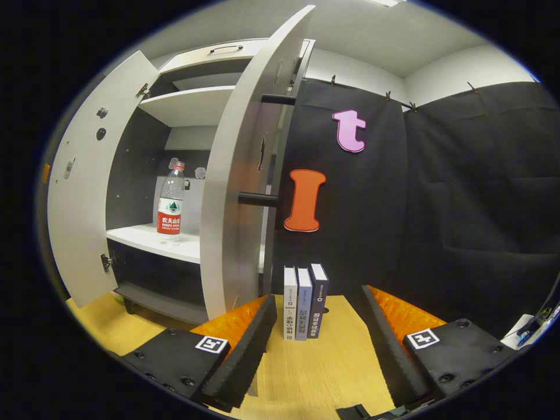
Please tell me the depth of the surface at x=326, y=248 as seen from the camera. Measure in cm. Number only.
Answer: 81
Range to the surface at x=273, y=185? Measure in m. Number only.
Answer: 0.33
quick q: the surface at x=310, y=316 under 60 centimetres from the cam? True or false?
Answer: true
